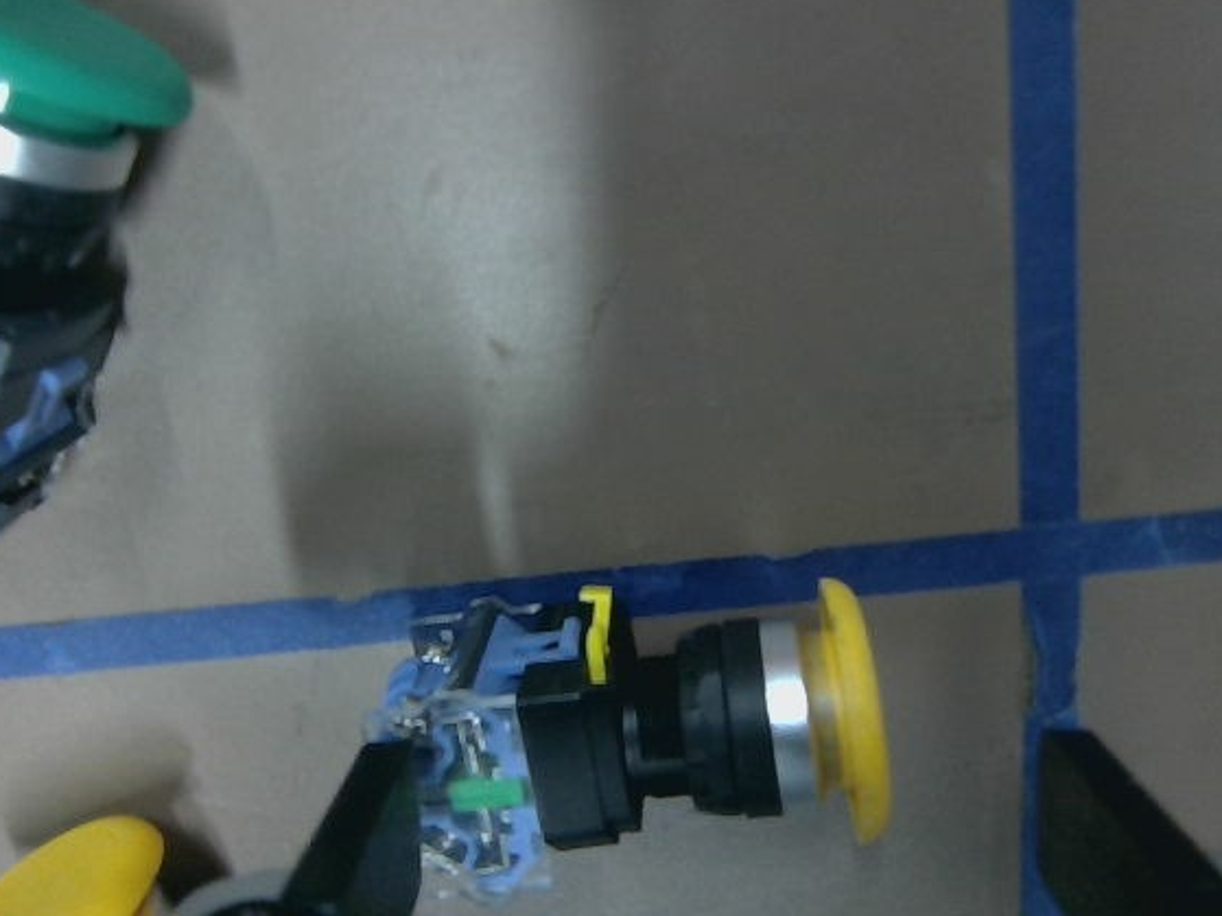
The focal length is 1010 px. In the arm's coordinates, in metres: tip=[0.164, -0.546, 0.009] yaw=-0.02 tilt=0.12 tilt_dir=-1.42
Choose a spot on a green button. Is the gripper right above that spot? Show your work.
Green button: pixel (29, 57)
Spot straight below the gripper: (718, 758)
Error right in the image ≈ -0.082 m
Error up in the image ≈ 0.106 m
Image right, in the arm's axes = (cos(yaw), sin(yaw)) = (cos(-0.02), sin(-0.02)) = (1.000, -0.020)
Image up, in the arm's axes = (-sin(yaw), cos(yaw)) = (0.020, 1.000)
Move = error right × image right + error up × image up = -0.082 × (1.000, -0.020) + 0.106 × (0.020, 1.000) = (-0.080, 0.108) m
Target = tip + move = (0.164, -0.546) + (-0.080, 0.108) = (0.084, -0.438) m
Distance to move = √((-0.080)² + 0.108²) = 0.134 m
Lined up (within 0.02 m)? 0.134 ≥ 0.02, so no
